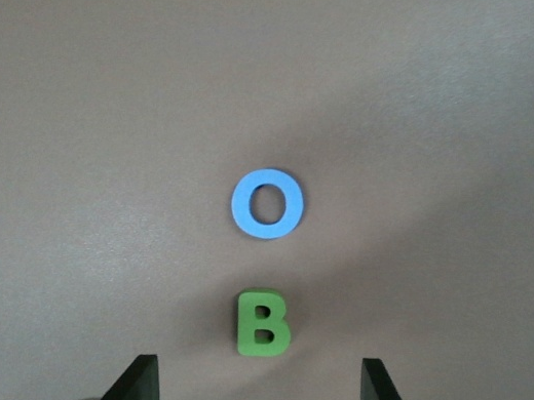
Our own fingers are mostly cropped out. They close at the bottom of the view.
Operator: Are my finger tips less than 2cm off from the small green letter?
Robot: no
